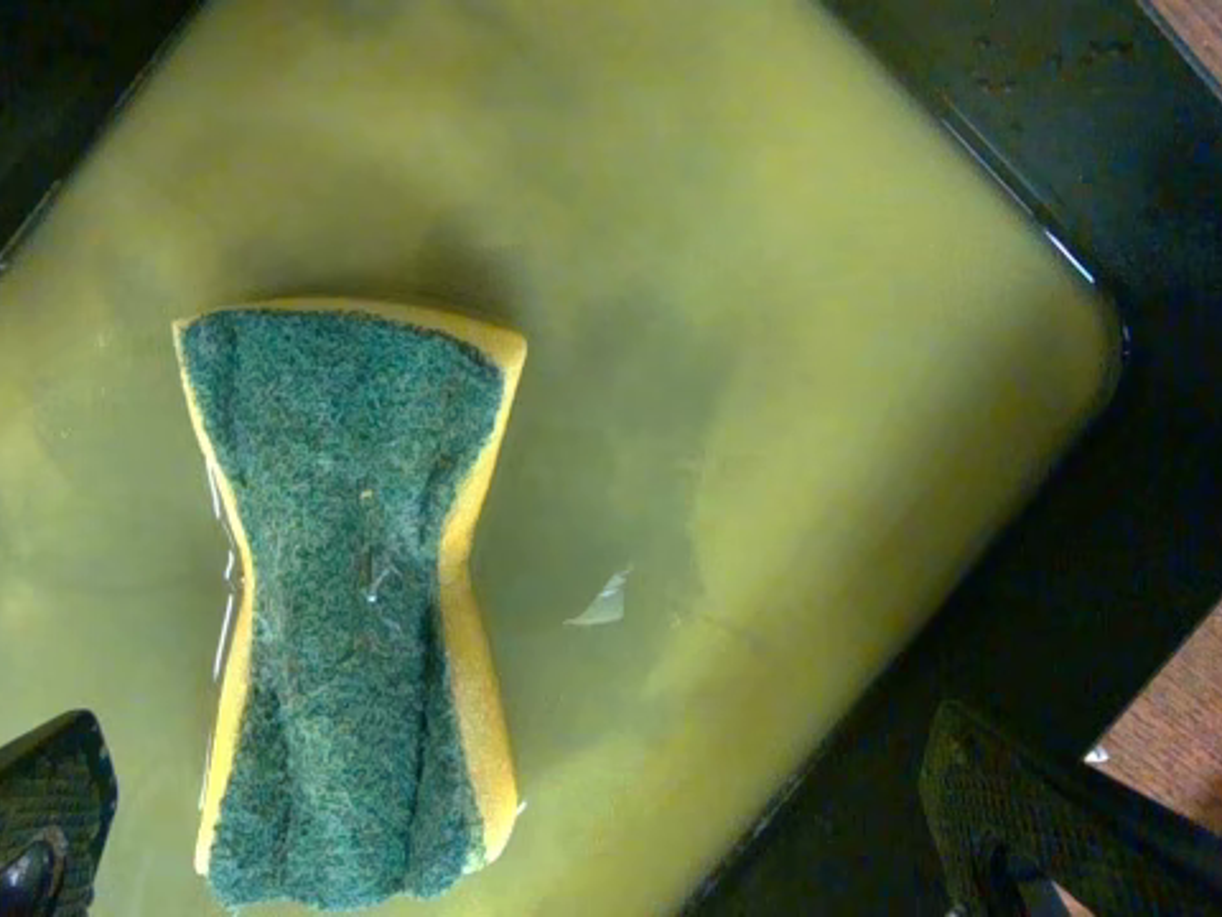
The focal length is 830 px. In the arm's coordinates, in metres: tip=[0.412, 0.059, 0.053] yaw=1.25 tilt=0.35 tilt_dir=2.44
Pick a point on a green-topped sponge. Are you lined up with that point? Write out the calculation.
Green-topped sponge: pixel (350, 393)
Going straight down, the gripper lands at: (484, 635)
Gap right in the image: about -0.021 m
Gap up in the image: about 0.040 m
Image right, in the arm's axes = (cos(yaw), sin(yaw)) = (cos(1.25), sin(1.25)) = (0.315, 0.949)
Image up, in the arm's axes = (-sin(yaw), cos(yaw)) = (-0.949, 0.315)
Move = gap right * image right + gap up * image up = -0.021 * (0.315, 0.949) + 0.040 * (-0.949, 0.315) = (-0.045, -0.007) m
Target = tip + move = (0.412, 0.059) + (-0.045, -0.007) = (0.367, 0.052) m
Distance to move = sqrt((-0.045)^2 + (-0.007)^2) = 0.046 m
Lined up (within 0.02 m)? 0.046 >= 0.02, so no
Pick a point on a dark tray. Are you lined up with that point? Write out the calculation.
Dark tray: pixel (1062, 85)
Going straight down, the gripper lands at: (484, 635)
Gap right in the image: about 0.090 m
Gap up in the image: about 0.088 m
Image right, in the arm's axes = (cos(yaw), sin(yaw)) = (cos(1.25), sin(1.25)) = (0.315, 0.949)
Image up, in the arm's axes = (-sin(yaw), cos(yaw)) = (-0.949, 0.315)
Move = gap right * image right + gap up * image up = 0.090 * (0.315, 0.949) + 0.088 * (-0.949, 0.315) = (-0.055, 0.113) m
Target = tip + move = (0.412, 0.059) + (-0.055, 0.113) = (0.357, 0.172) m
Distance to move = sqrt((-0.055)^2 + 0.113^2) = 0.126 m
Lined up (within 0.02 m)? 0.126 >= 0.02, so no
